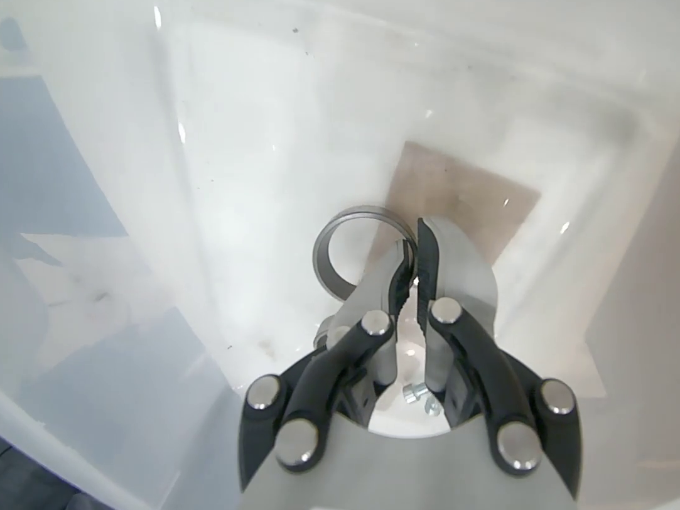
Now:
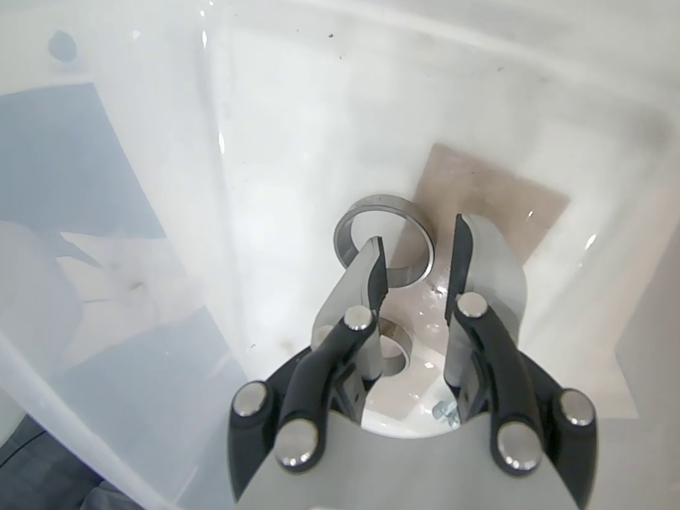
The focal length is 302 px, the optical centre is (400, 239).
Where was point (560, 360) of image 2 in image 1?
[534, 346]
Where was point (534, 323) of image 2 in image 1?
[508, 312]
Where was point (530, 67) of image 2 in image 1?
[500, 65]
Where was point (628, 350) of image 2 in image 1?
[597, 335]
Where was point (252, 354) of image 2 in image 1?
[229, 355]
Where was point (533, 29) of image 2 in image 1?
[502, 26]
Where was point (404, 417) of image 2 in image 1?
[387, 408]
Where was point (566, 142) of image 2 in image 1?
[535, 139]
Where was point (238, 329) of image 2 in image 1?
[214, 331]
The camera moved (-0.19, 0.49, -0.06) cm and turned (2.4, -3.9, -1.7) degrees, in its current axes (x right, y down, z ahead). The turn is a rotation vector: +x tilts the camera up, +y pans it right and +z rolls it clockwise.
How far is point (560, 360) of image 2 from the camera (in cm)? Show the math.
Match in image 1: (534, 346)
Lens distortion: small
Corrected for the turn = (534, 346) rotated by (-2.4, 3.9, 1.7) degrees = (558, 369)
Parallax in y = 369 - 360 = 9 px, too small to triangulate
Depth by eye: about 18.0 cm
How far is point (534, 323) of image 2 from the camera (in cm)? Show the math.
Match in image 1: (508, 312)
Lens distortion: small
Corrected for the turn = (508, 312) rotated by (-2.4, 3.9, 1.7) degrees = (531, 331)
Parallax in y = 331 - 323 = 8 px, too small to triangulate
Depth by eye: about 16.6 cm
